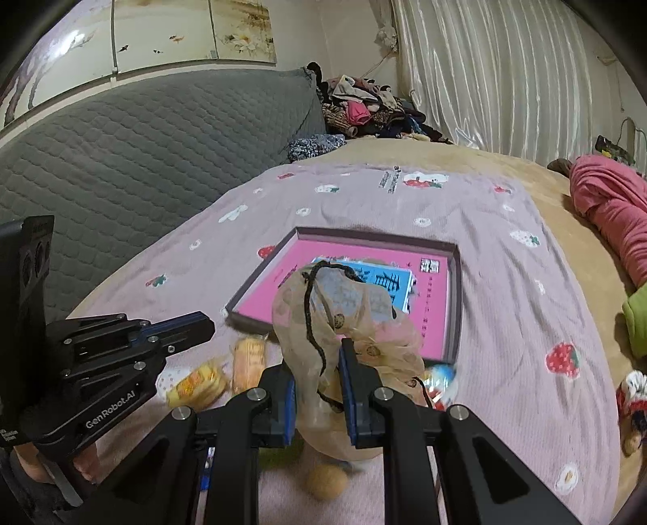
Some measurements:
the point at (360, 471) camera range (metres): 0.168
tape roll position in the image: no tape roll visible
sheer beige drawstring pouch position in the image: (344, 318)
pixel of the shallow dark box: (457, 306)
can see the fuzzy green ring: no
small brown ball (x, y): (325, 482)
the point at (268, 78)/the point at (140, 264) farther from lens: point at (268, 78)
